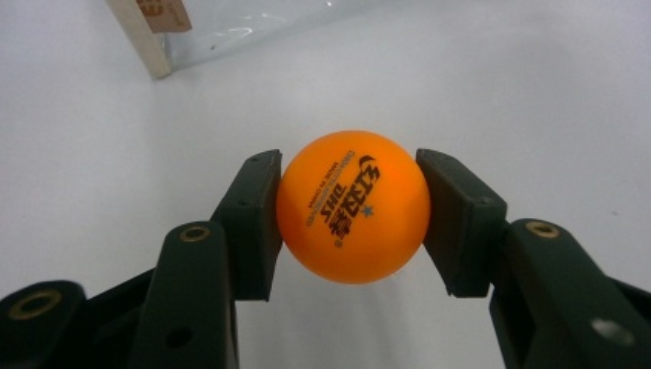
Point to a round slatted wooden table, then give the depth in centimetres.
The camera can't see the round slatted wooden table from here.
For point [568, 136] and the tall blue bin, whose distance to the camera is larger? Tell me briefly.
I can't answer that: there isn't a tall blue bin in the photo.
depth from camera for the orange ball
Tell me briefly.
Approximately 8.4 cm.
